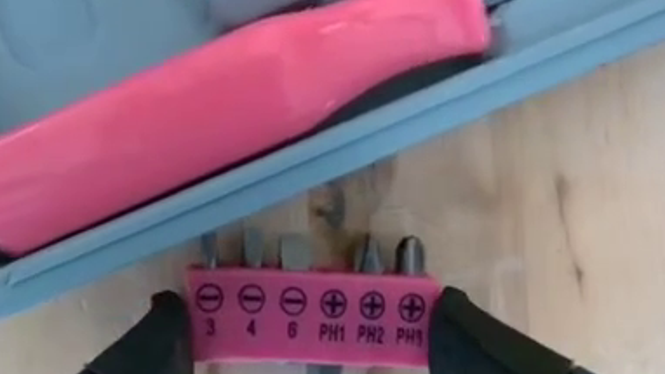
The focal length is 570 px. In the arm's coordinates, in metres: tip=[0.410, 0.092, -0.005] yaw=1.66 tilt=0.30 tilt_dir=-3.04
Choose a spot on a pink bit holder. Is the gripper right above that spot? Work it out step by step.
Pink bit holder: at (274, 315)
Spot straight below the gripper: (315, 334)
Offset right in the image ≈ -0.008 m
Offset up in the image ≈ 0.004 m
Image right, in the arm's axes = (cos(yaw), sin(yaw)) = (cos(1.66), sin(1.66)) = (-0.089, 0.996)
Image up, in the arm's axes = (-sin(yaw), cos(yaw)) = (-0.996, -0.089)
Move = offset right · image right + offset up · image up = -0.008 · (-0.089, 0.996) + 0.004 · (-0.996, -0.089) = (-0.003, -0.008) m
Target = tip + move = (0.410, 0.092) + (-0.003, -0.008) = (0.407, 0.084) m
Length of the move = √((-0.003)² + (-0.008)²) = 0.009 m
Lined up (within 0.02 m)? 0.009 < 0.02, so yes
